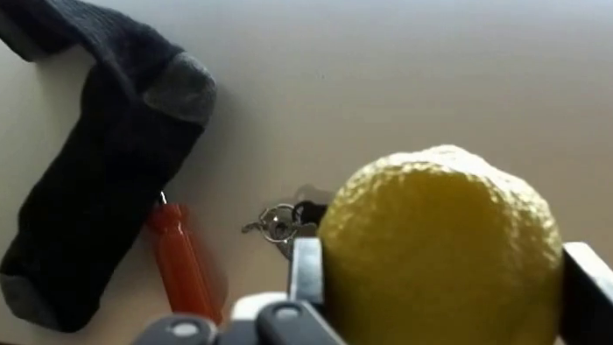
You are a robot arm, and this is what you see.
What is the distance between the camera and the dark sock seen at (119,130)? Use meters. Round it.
Depth: 0.42m.
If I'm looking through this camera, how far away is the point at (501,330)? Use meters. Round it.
Close to 0.14m.
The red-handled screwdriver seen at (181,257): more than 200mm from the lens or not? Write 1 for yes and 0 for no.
1
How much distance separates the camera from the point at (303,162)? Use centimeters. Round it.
It's roughly 44cm from the lens.
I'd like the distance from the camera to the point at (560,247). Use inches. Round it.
Roughly 6in from the viewpoint.
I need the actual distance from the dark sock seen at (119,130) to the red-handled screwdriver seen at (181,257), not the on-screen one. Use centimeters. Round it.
Estimated: 9cm.
